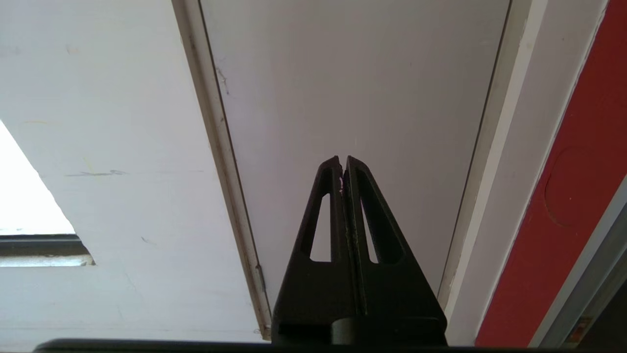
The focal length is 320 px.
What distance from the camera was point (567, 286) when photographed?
1.848 ft

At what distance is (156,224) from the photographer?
2.564ft

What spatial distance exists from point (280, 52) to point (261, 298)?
720mm

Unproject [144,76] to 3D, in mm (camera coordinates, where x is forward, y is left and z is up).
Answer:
(577, 306, 188)

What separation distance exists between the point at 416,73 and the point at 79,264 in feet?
3.29

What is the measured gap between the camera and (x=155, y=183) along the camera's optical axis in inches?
27.95

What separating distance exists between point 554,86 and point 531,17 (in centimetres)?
12.2

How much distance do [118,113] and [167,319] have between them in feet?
2.31

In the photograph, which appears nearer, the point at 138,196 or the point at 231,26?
the point at 231,26

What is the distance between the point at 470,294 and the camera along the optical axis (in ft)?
2.80

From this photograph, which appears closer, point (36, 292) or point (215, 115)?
point (215, 115)

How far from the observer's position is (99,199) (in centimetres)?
74.8

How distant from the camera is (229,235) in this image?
31.07 inches

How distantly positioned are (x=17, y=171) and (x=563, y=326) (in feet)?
4.27

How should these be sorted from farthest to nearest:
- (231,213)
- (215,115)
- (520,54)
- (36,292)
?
1. (36,292)
2. (231,213)
3. (215,115)
4. (520,54)

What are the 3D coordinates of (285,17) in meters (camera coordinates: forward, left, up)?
(0.539, 0.047, 0.275)

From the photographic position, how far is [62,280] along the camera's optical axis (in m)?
0.94

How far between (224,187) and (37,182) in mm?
538

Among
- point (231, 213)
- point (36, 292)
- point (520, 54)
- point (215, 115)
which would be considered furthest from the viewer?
point (36, 292)

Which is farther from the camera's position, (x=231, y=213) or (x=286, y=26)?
(x=231, y=213)

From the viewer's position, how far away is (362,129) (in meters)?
0.65

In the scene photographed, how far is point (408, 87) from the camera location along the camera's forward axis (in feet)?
1.94

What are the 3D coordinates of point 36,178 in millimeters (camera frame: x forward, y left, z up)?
(830, 724, 3)
